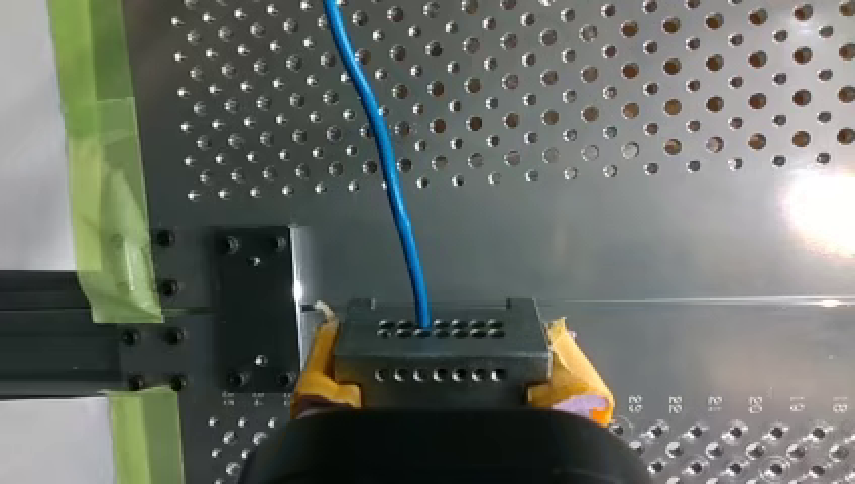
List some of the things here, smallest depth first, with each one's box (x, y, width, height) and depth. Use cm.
1. black metal plate: [214, 228, 86, 163], 36.3 cm
2. green tape: [48, 0, 115, 323], 37.1 cm
3. green tape: [107, 389, 77, 95], 38.8 cm

